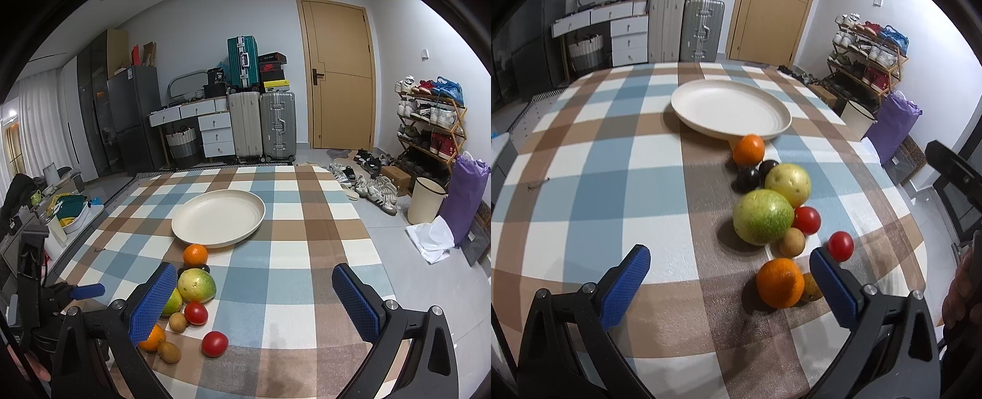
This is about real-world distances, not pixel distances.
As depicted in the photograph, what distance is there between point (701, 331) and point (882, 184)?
41.6 cm

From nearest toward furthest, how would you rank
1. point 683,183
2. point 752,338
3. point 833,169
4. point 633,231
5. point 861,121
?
point 752,338 → point 633,231 → point 683,183 → point 833,169 → point 861,121

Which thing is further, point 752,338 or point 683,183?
point 683,183

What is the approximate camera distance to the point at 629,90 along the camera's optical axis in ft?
1.137

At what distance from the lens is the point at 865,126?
1194mm

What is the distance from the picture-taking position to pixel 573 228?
159 mm

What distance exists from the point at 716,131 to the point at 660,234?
0.154 m

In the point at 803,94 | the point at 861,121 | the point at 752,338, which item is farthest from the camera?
the point at 861,121

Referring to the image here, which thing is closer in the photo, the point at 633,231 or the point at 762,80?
the point at 633,231

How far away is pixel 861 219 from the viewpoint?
10.12 inches

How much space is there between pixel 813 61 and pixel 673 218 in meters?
3.155

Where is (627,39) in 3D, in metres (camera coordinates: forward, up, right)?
(1.179, 1.531, -1.035)

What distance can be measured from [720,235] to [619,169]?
15.6 centimetres

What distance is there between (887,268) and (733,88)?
1.482 ft

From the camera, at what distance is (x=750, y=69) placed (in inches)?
22.40

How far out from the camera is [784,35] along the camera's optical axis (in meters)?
2.156

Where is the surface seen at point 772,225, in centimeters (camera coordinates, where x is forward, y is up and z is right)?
(16.5, -2.3, 3.1)

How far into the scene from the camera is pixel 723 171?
254mm

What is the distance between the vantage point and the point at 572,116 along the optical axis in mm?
267

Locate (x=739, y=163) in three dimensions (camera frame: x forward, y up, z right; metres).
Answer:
(0.248, 0.047, 0.005)

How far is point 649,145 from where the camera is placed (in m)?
0.255

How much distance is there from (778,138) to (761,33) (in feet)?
9.539

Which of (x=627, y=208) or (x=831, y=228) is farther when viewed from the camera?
(x=831, y=228)
